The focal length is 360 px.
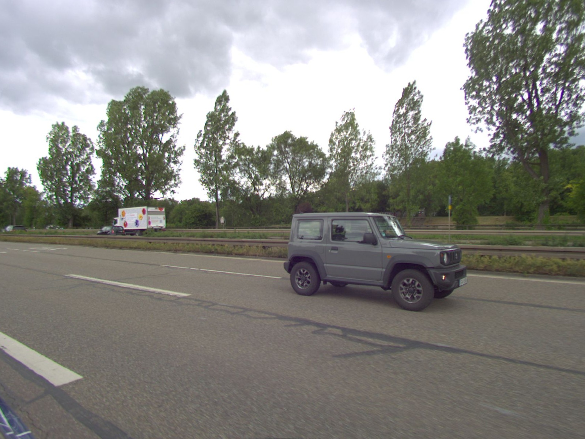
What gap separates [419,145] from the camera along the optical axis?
34713 mm

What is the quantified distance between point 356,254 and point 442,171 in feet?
99.7

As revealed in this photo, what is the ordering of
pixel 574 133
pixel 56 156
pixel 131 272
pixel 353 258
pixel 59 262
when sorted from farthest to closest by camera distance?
pixel 56 156, pixel 574 133, pixel 59 262, pixel 131 272, pixel 353 258

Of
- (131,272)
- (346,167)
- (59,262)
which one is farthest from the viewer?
(346,167)

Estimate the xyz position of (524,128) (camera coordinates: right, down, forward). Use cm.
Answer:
(1774, -678, 2831)

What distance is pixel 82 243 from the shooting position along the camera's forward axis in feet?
84.0

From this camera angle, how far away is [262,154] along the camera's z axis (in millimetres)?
48787

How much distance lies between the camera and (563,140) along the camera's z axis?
2800cm

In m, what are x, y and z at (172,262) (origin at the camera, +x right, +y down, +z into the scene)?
(-4.52, 1.58, 13.62)

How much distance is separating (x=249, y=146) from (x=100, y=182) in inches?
1364

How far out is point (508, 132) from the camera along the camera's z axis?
35.5 m

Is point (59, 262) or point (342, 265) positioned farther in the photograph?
point (59, 262)

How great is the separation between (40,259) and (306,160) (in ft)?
100

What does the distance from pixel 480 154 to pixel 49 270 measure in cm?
3557

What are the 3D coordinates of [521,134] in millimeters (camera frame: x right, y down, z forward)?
(17990, -6510, 29014)

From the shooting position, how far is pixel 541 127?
27574mm

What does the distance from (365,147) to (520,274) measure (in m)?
31.0

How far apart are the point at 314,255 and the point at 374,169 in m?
36.0

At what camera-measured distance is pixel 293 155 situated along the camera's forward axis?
144 feet

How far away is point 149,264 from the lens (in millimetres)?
13135

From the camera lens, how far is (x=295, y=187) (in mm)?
43618

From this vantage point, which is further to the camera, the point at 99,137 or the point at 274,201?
the point at 99,137
